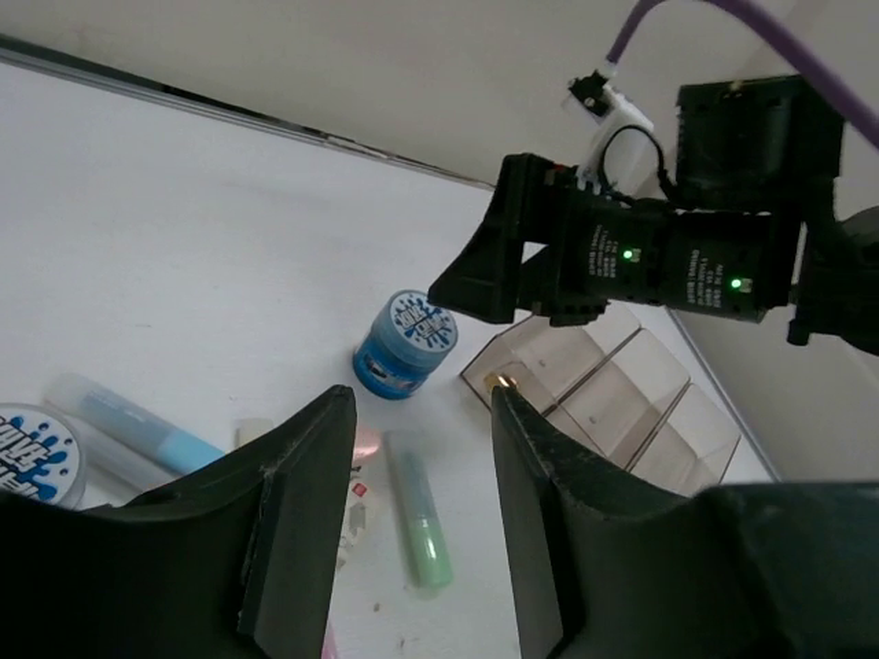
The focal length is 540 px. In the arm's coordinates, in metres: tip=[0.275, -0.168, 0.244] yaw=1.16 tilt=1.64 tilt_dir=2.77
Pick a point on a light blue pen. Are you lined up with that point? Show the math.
Light blue pen: pixel (175, 449)
Spot straight below the gripper: (234, 622)
Gap right in the image ~ -0.061 m
Gap up in the image ~ 0.086 m
Image right, in the arm's axes = (cos(yaw), sin(yaw)) = (cos(1.16), sin(1.16)) = (0.399, 0.917)
Image up, in the arm's axes = (-sin(yaw), cos(yaw)) = (-0.917, 0.399)
Move = gap right * image right + gap up * image up = -0.061 * (0.399, 0.917) + 0.086 * (-0.917, 0.399) = (-0.103, -0.022) m
New position = tip + move = (0.275, -0.168) + (-0.103, -0.022) = (0.172, -0.190) m
Distance to move = sqrt((-0.103)**2 + (-0.022)**2) = 0.105 m
Lined up (within 0.02 m)? 0.105 >= 0.02, so no
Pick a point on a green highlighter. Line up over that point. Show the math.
Green highlighter: pixel (431, 563)
Spot straight below the gripper: (234, 622)
Gap right in the image ~ 0.122 m
Gap up in the image ~ 0.054 m
Image right, in the arm's axes = (cos(yaw), sin(yaw)) = (cos(1.16), sin(1.16)) = (0.399, 0.917)
Image up, in the arm's axes = (-sin(yaw), cos(yaw)) = (-0.917, 0.399)
Move = gap right * image right + gap up * image up = 0.122 * (0.399, 0.917) + 0.054 * (-0.917, 0.399) = (-0.001, 0.133) m
New position = tip + move = (0.275, -0.168) + (-0.001, 0.133) = (0.274, -0.035) m
Distance to move = sqrt((-0.001)**2 + 0.133**2) = 0.133 m
Already lined up (within 0.02 m)? 0.133 >= 0.02, so no
